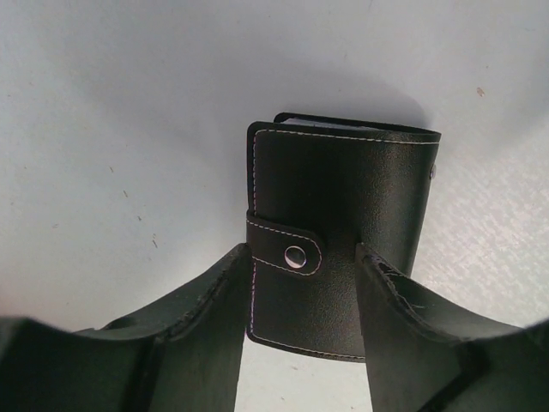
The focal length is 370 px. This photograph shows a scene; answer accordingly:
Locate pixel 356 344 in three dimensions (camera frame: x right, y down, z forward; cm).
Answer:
(3.7, 6.2, 16.2)

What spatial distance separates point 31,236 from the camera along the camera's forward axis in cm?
24.0

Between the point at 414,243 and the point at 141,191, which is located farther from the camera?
the point at 141,191

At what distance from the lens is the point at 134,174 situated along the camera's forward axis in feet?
0.666

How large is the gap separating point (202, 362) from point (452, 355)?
0.170 ft

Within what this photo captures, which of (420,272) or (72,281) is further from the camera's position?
(72,281)

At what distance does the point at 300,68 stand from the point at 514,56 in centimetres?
8.5

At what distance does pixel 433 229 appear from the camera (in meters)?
0.166

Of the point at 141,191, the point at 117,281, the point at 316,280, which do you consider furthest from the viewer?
the point at 117,281

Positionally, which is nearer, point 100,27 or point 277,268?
point 277,268

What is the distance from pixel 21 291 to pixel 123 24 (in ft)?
0.628

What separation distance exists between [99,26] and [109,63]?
17 mm

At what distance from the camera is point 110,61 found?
0.185 meters

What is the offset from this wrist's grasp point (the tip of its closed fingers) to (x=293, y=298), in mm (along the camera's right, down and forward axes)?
(-3, 22, 13)

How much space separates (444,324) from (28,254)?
0.259 meters

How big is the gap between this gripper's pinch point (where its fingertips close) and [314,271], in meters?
0.011

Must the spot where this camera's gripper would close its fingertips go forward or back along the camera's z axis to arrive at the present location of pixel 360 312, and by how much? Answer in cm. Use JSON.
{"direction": "back", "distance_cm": 2.0}

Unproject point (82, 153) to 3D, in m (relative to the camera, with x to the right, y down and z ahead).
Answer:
(-0.103, -0.029, 0.208)

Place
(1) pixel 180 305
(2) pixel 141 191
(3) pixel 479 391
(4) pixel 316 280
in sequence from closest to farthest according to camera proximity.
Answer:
(3) pixel 479 391 → (1) pixel 180 305 → (4) pixel 316 280 → (2) pixel 141 191

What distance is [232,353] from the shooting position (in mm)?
109

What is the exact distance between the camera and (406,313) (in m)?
0.077

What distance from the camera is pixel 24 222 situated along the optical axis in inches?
9.36

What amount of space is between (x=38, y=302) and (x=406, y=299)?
260mm

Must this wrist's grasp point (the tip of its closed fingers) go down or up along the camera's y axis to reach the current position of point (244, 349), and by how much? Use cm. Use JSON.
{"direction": "down", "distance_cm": 6.8}

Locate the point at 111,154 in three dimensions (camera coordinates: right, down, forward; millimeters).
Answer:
(-85, -27, 203)

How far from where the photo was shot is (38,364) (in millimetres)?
38

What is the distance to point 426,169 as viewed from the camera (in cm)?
14.3
